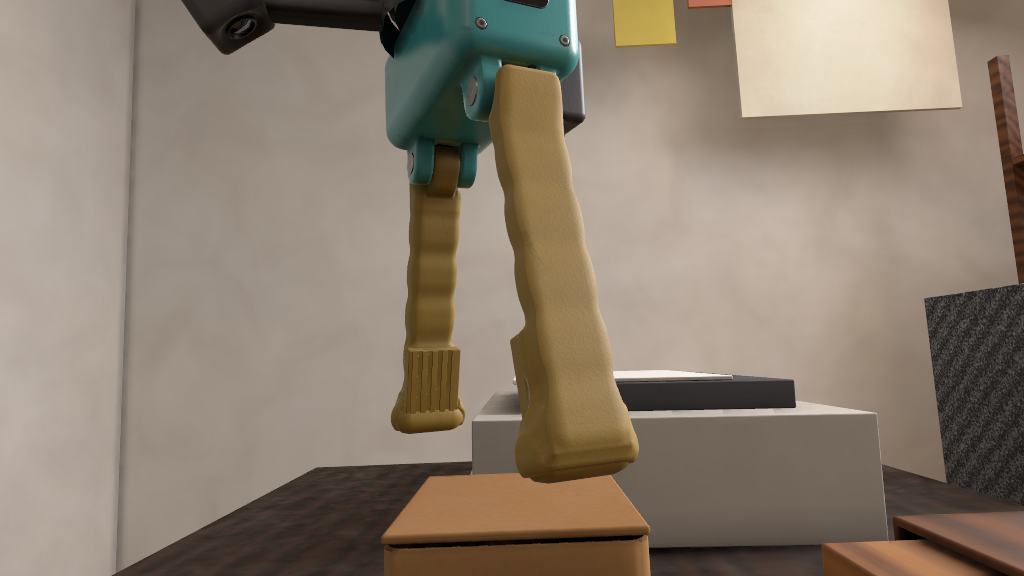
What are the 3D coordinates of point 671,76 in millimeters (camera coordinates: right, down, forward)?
(690, -915, 2596)

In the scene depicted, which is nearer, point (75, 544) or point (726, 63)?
point (75, 544)

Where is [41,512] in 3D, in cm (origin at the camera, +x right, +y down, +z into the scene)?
(-160.1, 76.4, 204.2)

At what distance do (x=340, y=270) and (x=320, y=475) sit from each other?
4.704 feet

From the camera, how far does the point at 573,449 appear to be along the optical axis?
0.15 metres

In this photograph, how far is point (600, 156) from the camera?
2.56 metres

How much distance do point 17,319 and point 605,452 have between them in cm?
246.2

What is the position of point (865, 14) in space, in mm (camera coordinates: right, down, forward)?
(1397, -1081, 2371)

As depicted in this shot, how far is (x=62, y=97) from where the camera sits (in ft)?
7.28

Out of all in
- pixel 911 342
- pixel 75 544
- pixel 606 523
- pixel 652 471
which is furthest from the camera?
pixel 911 342

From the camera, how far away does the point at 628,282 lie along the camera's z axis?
2494 mm

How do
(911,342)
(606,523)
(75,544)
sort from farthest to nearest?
(911,342) > (75,544) > (606,523)

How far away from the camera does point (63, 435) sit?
215.4cm

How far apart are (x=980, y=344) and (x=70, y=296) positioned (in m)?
2.71

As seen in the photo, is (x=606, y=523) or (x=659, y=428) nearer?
(x=606, y=523)

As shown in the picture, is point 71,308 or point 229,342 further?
point 229,342

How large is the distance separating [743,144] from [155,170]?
252.4 centimetres

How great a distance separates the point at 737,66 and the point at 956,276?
1259mm

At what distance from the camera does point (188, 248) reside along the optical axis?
2.54 meters

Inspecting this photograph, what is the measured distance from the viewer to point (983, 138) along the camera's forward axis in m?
2.54

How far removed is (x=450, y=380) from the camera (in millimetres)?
283

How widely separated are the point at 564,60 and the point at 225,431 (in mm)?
2628

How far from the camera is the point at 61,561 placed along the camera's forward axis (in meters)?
2.12
